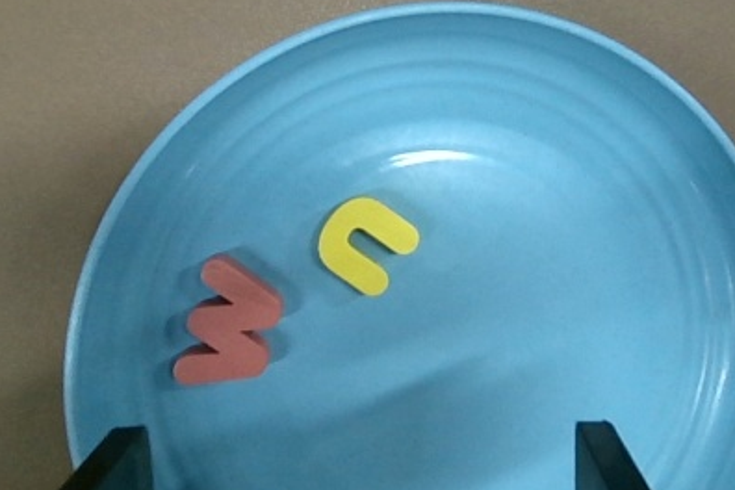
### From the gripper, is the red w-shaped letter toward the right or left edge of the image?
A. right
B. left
B

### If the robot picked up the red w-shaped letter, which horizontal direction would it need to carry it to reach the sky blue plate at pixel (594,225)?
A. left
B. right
B

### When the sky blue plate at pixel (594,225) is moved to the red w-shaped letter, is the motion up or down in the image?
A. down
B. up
A

